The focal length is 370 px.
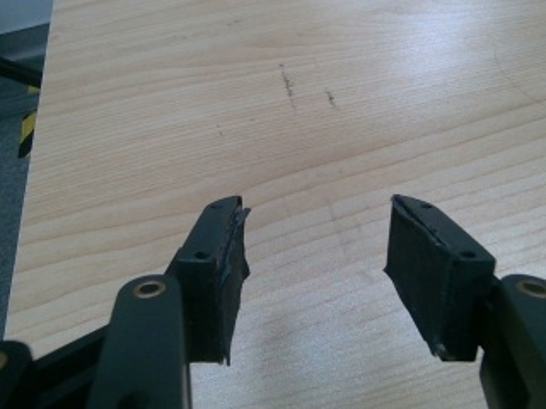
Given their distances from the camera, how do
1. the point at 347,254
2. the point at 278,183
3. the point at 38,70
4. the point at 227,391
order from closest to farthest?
the point at 227,391
the point at 347,254
the point at 278,183
the point at 38,70

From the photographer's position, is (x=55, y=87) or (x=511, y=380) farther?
(x=55, y=87)

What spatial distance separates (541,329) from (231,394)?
0.108m

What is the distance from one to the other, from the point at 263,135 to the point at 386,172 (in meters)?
0.066

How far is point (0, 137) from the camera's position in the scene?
118.8 centimetres

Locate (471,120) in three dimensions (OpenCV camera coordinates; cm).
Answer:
(10.1, -4.3, 18.6)

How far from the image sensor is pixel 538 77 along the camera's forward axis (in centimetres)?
19.6

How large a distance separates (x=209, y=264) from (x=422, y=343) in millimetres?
99

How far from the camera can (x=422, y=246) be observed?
8.4cm

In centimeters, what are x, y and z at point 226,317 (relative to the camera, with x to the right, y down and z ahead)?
(-1.0, 2.4, 8.0)

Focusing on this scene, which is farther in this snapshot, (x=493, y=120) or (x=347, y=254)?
(x=493, y=120)

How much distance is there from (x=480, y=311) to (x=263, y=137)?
0.142 metres

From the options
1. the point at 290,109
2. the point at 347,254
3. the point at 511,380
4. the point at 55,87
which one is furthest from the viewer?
the point at 55,87

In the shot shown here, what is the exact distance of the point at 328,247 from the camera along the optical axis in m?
0.159

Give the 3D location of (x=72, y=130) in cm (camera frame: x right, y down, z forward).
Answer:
(-11.5, -4.3, 21.4)

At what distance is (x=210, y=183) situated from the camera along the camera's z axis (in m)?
0.184

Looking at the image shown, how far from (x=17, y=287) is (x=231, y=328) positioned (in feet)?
0.435

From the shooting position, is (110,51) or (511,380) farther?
(110,51)

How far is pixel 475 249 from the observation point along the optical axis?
0.243ft

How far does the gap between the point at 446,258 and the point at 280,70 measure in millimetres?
175

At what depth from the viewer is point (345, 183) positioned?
17.5 cm

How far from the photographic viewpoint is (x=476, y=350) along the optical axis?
77 mm

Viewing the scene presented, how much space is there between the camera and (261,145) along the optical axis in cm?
19.2
